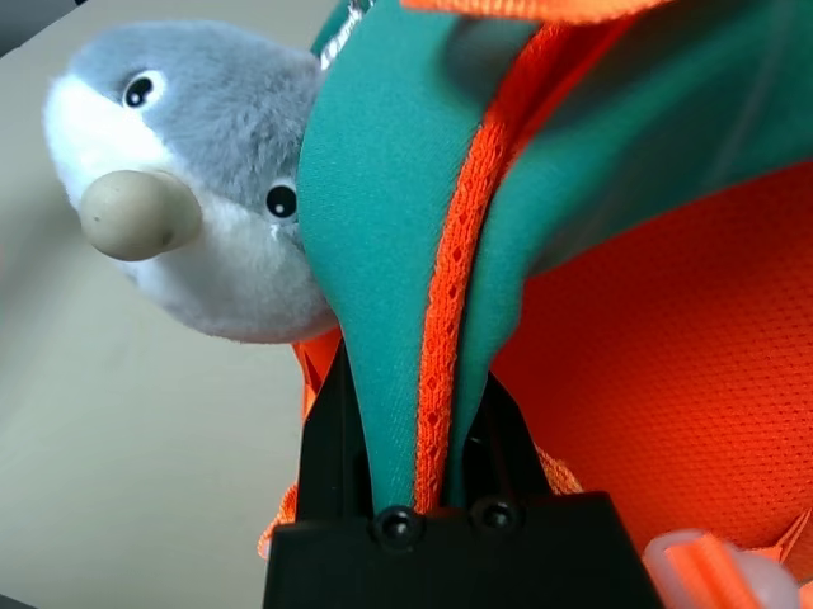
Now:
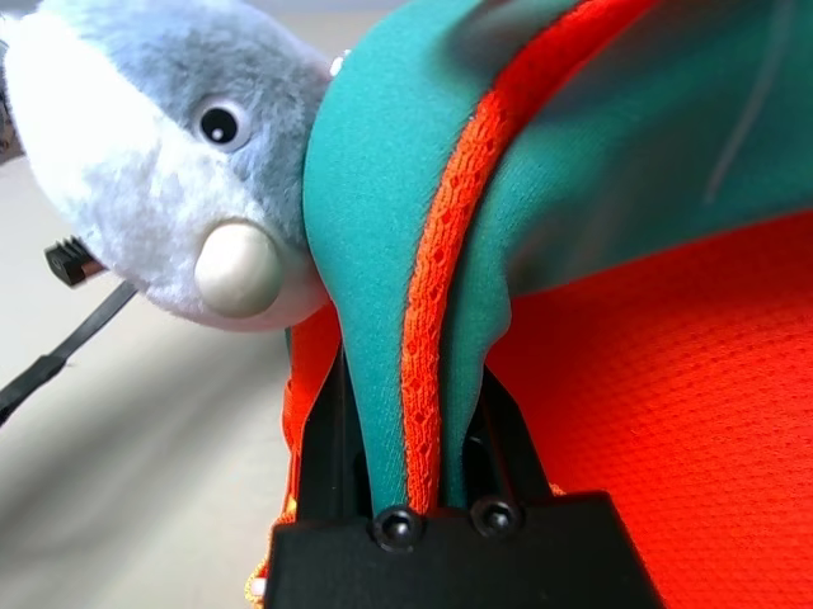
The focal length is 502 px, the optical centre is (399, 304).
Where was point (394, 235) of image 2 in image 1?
moved
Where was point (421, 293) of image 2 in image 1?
moved
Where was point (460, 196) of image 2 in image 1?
moved
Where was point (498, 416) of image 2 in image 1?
on the gripper
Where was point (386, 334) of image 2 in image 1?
moved
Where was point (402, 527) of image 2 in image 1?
on the gripper
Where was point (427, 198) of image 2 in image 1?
moved
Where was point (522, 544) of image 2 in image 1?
on the gripper
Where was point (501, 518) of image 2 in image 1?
on the gripper
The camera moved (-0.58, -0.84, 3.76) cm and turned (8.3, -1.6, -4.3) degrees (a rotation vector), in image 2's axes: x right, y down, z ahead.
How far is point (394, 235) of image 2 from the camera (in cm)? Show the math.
Same point in image 1: it moved, so can't triangulate
Estimated depth ≈ 7.7 cm
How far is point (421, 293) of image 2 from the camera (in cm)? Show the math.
Same point in image 1: it moved, so can't triangulate
Estimated depth ≈ 7.6 cm
